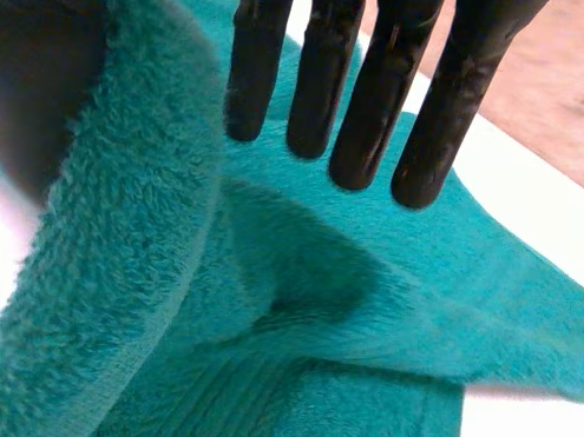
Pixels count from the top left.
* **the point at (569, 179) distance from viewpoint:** 58.2 cm.
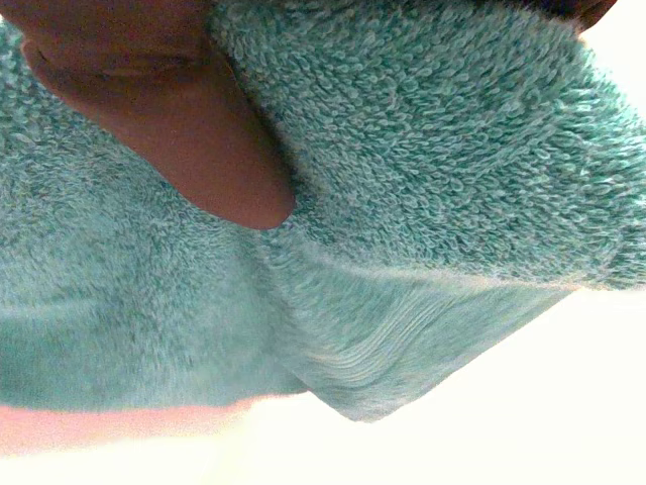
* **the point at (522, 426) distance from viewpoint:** 51.7 cm.
